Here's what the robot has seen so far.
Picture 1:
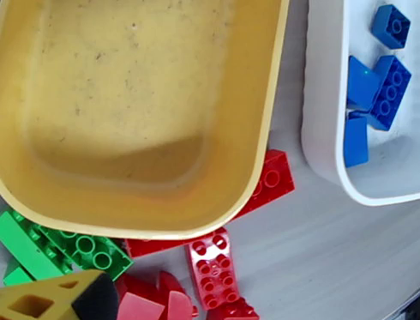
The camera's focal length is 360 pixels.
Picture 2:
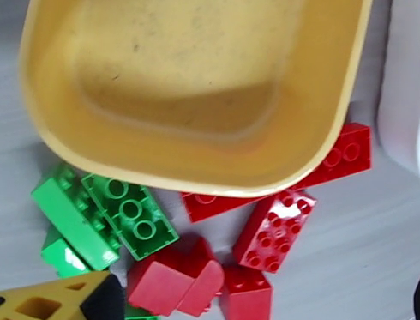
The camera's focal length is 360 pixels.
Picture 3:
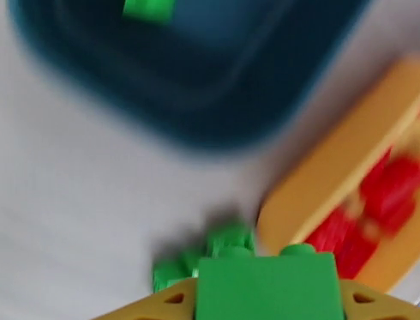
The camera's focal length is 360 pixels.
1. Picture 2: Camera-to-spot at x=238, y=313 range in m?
roughly 0.239m
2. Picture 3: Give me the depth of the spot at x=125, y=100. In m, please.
roughly 0.163m
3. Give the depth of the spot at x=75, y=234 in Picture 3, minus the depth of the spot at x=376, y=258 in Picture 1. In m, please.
-0.115m
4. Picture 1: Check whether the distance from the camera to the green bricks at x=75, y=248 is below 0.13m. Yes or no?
no
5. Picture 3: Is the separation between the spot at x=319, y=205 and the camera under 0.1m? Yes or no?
no
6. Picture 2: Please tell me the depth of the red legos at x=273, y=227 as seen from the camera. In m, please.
roughly 0.237m
